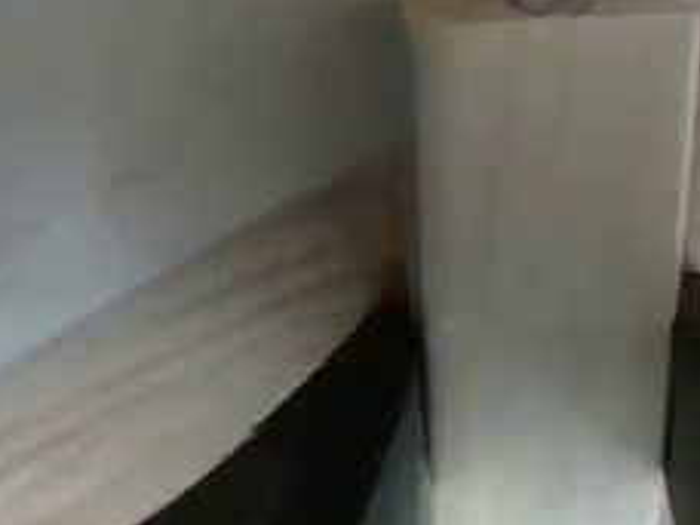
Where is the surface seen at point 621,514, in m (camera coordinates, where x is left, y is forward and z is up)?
(-0.028, 0.105, -0.026)

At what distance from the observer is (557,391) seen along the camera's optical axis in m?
0.098

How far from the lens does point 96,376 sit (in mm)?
111

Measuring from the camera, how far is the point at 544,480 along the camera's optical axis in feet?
0.336

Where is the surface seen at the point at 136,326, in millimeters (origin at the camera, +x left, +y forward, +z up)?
(23, 109, -7)

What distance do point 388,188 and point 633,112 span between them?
2.8cm

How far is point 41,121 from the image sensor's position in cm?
9.8

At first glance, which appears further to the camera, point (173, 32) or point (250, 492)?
point (173, 32)

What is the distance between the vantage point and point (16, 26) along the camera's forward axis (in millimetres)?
93

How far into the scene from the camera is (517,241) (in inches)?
3.60

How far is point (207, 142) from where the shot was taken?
100 millimetres

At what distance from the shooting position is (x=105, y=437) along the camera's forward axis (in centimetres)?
11.5

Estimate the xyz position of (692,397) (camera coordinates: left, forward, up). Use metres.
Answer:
(-0.031, 0.089, -0.012)

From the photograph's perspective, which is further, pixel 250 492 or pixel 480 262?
pixel 480 262

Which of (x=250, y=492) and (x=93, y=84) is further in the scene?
(x=93, y=84)

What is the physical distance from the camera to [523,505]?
0.103 metres

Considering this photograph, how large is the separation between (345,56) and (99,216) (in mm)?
30

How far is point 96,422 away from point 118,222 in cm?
2.5

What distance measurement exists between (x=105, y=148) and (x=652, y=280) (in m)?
0.055

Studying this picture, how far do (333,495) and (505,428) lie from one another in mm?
37
